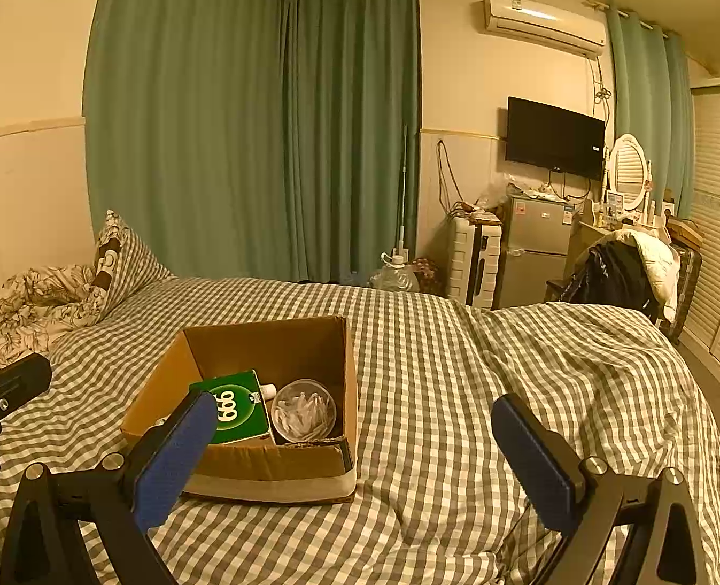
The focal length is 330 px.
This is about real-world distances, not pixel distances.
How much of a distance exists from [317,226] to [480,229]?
1.187m

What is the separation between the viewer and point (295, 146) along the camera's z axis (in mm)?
2123

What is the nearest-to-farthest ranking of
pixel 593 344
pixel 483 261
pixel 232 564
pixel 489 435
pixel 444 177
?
pixel 232 564, pixel 489 435, pixel 593 344, pixel 483 261, pixel 444 177

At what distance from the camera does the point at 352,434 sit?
0.262m

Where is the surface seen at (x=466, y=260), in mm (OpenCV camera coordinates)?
(594, -178, 1767)

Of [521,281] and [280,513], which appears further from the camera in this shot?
[521,281]

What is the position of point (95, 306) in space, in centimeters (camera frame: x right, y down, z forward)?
(-53.3, 2.6, 50.9)

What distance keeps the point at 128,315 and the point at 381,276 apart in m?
1.269

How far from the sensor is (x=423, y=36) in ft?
5.639

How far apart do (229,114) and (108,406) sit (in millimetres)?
1546

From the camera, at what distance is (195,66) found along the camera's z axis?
106.5cm

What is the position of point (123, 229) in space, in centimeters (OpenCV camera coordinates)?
(-56.8, -15.5, 63.5)

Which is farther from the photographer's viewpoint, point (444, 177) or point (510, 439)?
point (444, 177)

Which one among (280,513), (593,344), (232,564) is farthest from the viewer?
(593,344)

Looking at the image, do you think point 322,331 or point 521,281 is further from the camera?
point 521,281

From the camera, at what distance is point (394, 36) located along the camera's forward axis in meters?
1.755

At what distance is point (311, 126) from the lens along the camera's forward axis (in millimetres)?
2107

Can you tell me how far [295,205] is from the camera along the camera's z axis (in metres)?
2.274

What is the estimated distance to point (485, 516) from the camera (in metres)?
0.258

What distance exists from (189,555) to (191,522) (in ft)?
0.138

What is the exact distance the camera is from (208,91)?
1209 millimetres

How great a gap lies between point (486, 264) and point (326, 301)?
1.348 m

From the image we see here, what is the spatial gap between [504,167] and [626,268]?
1221mm
